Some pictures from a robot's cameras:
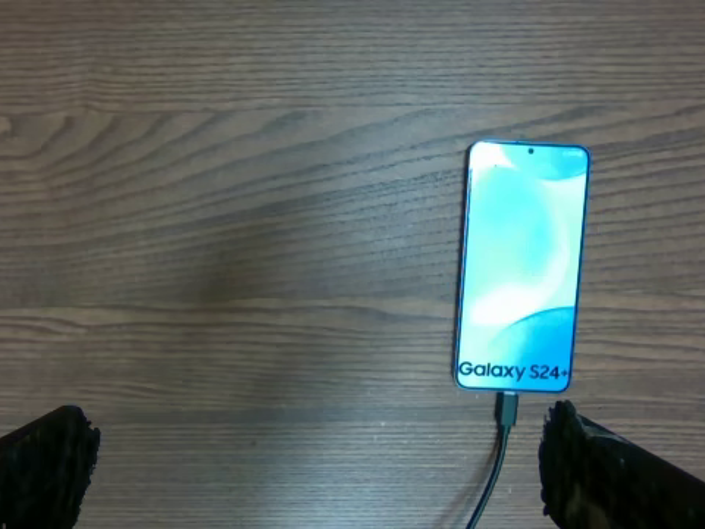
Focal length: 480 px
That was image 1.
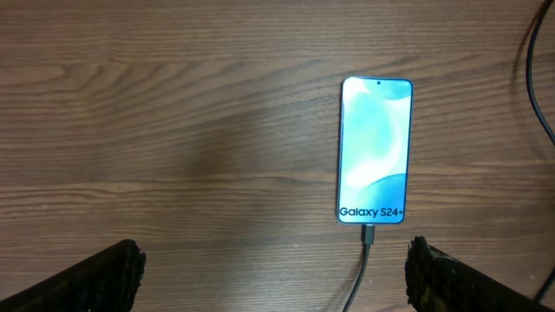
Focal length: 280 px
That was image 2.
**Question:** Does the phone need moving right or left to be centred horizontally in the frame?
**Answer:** left

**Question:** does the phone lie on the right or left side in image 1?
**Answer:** right

